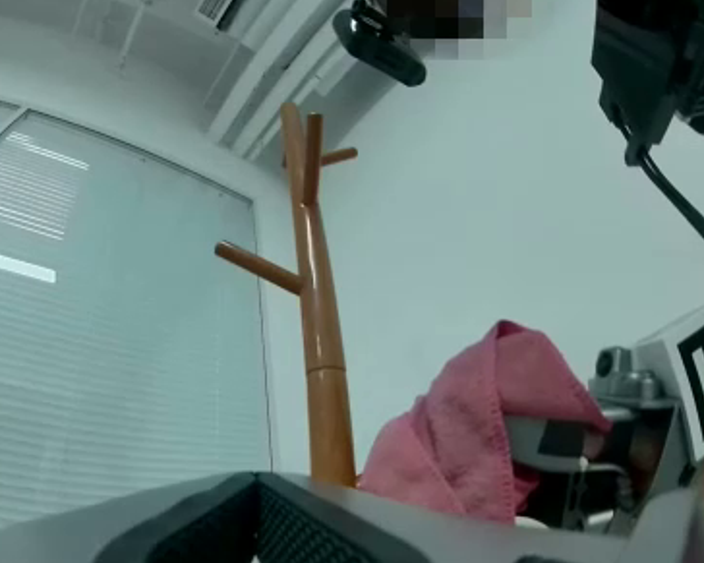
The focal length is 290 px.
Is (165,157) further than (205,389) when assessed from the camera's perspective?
Yes

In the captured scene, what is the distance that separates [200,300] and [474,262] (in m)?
0.785

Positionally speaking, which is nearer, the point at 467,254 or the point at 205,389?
the point at 205,389

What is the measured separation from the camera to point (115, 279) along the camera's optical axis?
0.572 meters

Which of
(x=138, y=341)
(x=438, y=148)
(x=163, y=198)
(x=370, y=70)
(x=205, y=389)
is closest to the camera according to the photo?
(x=138, y=341)

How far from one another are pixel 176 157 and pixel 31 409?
1009 millimetres

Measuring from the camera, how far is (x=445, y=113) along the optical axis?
1.098m

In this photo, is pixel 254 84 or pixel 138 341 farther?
pixel 254 84

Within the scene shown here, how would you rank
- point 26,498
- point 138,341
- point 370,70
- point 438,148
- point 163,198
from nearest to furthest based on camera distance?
1. point 26,498
2. point 138,341
3. point 163,198
4. point 438,148
5. point 370,70

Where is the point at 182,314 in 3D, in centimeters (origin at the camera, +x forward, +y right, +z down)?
(69.0, -44.8, 7.9)

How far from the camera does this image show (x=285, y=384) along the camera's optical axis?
849mm

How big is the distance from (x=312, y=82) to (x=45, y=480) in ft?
5.323

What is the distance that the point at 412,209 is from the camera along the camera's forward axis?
104.5 centimetres

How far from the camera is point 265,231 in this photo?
1.200 metres

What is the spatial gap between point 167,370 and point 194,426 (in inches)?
6.08

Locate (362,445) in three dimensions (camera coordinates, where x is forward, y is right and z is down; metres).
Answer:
(0.805, 0.055, 0.482)

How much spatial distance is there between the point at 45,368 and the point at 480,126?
1395mm

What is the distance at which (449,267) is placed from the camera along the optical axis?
0.890m

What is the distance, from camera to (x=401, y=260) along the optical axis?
1001 millimetres

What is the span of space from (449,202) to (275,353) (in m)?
0.730

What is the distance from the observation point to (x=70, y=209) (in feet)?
1.788

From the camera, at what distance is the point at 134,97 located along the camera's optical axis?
0.980 meters

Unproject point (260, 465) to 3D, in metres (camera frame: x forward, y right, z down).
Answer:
(0.641, -0.216, 0.480)
